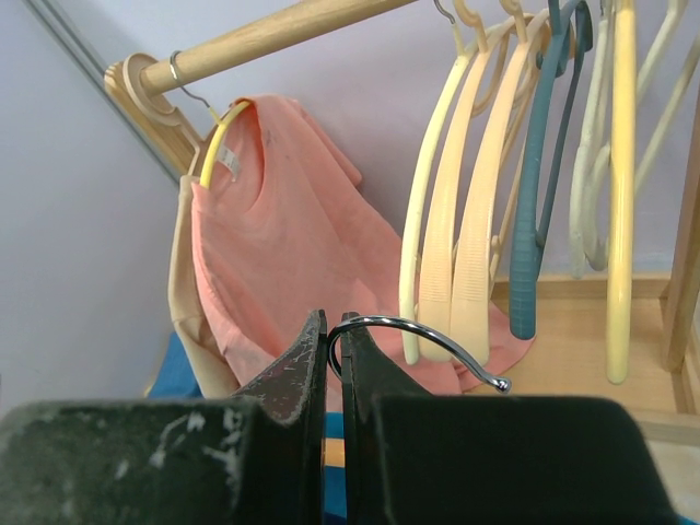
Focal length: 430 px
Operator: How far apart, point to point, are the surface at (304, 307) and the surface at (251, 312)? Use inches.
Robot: They're about 5.6 in apart.
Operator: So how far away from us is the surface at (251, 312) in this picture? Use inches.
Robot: 17.0 in from the camera.
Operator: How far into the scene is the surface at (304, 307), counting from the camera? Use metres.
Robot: Around 0.568 m.
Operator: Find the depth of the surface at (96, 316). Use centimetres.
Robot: 76.4 cm or so.
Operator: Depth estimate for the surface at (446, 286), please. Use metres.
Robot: Its depth is about 0.276 m.
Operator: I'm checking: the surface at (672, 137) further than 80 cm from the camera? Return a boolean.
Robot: False
